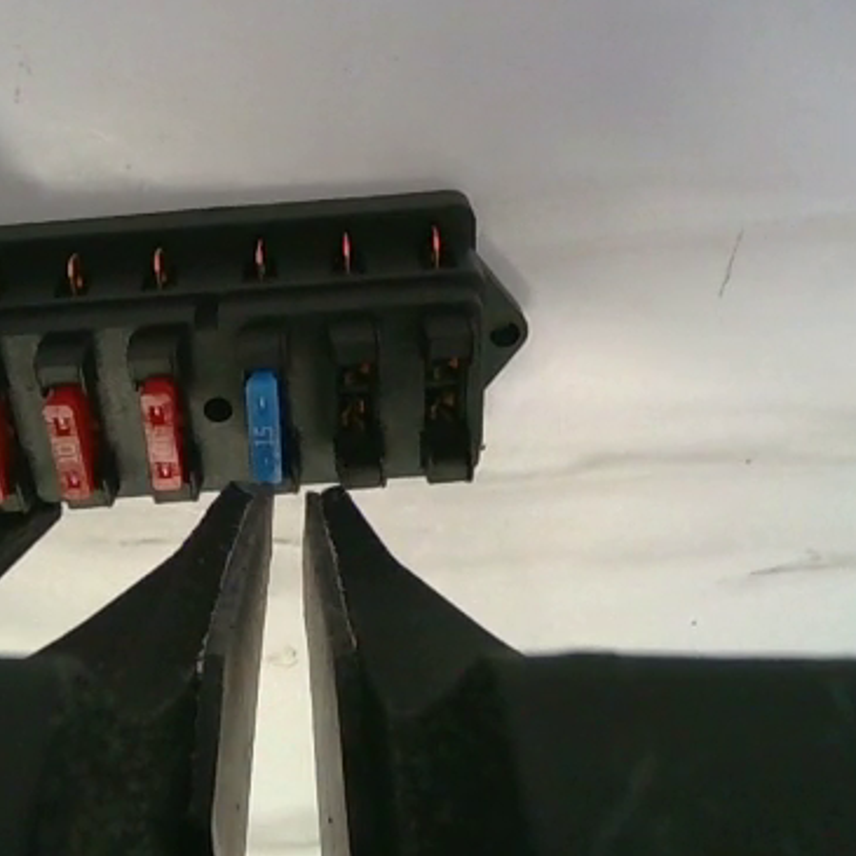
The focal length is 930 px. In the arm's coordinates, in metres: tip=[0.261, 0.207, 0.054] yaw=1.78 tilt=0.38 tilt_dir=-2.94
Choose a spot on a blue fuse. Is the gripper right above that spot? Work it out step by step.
Blue fuse: pixel (261, 388)
Going straight down, the gripper lands at: (268, 474)
Gap right in the picture ≈ -0.001 m
Gap up in the picture ≈ 0.016 m
Picture right, in the arm's axes = (cos(yaw), sin(yaw)) = (cos(1.78), sin(1.78)) = (-0.208, 0.978)
Picture up, in the arm's axes = (-sin(yaw), cos(yaw)) = (-0.978, -0.208)
Move = gap right × picture right + gap up × picture up = -0.001 × (-0.208, 0.978) + 0.016 × (-0.978, -0.208) = (-0.015, -0.004) m
Target = tip + move = (0.261, 0.207) + (-0.015, -0.004) = (0.246, 0.203) m
Length of the move = √((-0.015)² + (-0.004)²) = 0.016 m
Lined up (within 0.02 m)? 0.016 < 0.02, so yes
